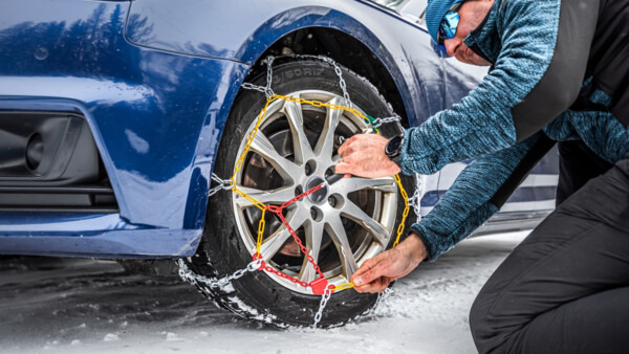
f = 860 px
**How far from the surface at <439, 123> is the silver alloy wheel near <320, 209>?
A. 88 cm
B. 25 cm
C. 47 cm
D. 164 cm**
C

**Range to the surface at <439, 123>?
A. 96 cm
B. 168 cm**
B

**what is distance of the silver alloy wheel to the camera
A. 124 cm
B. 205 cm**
B

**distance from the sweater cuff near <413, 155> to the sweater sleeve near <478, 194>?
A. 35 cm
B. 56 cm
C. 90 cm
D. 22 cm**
A

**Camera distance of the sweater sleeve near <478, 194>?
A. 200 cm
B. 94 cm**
A

